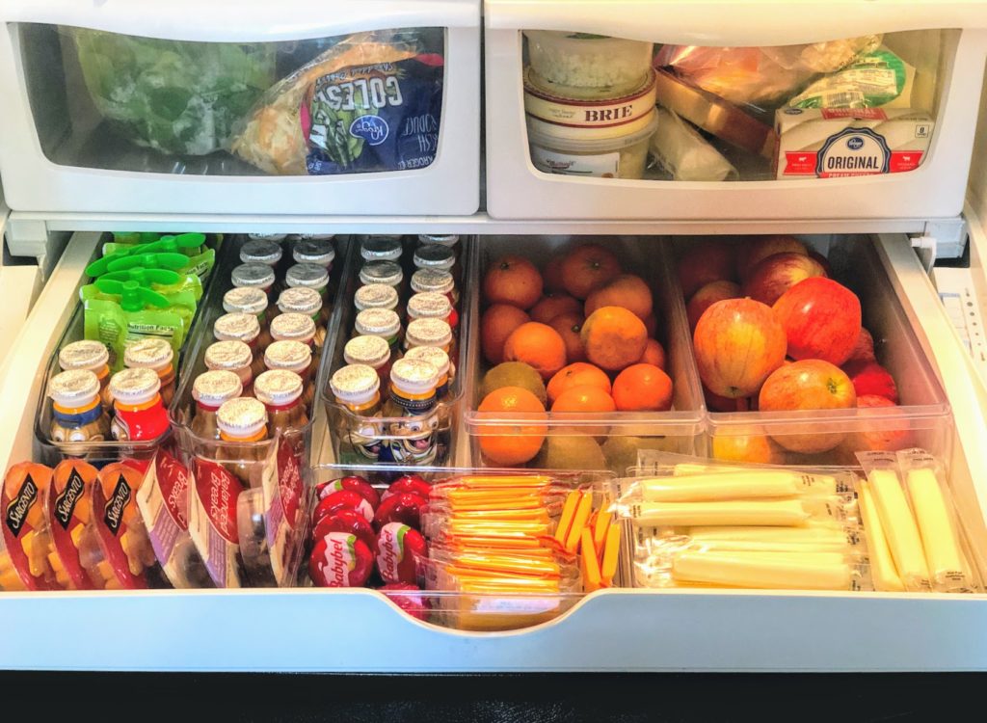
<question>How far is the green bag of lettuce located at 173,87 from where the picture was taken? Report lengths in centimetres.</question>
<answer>121.5 cm or so.</answer>
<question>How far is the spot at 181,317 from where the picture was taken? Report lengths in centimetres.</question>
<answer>125.9 cm or so.</answer>
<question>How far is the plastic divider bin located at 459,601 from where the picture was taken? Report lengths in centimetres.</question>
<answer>105.8 cm or so.</answer>
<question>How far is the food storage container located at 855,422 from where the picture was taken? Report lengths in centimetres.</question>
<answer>118.7 cm or so.</answer>
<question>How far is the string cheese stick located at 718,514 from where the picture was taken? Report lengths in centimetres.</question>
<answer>111.7 cm or so.</answer>
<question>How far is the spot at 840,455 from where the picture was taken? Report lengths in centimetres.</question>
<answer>121.2 cm or so.</answer>
